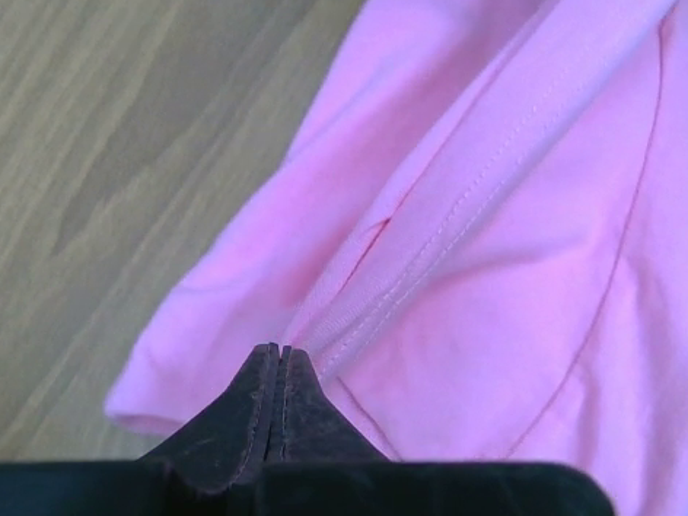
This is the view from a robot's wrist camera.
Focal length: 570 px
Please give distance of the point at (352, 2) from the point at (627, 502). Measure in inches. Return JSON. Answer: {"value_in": 8}
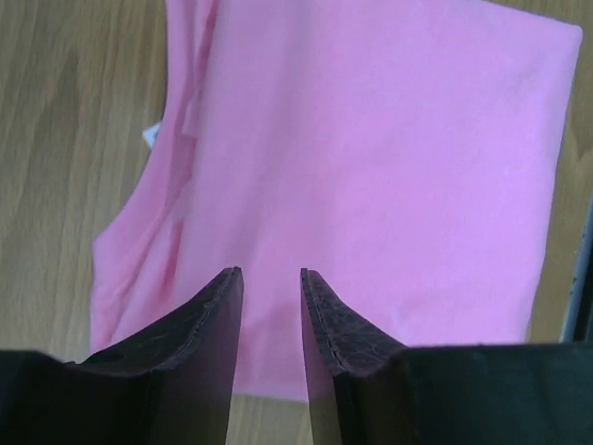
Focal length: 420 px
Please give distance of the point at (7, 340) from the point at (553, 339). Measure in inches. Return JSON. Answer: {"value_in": 12}
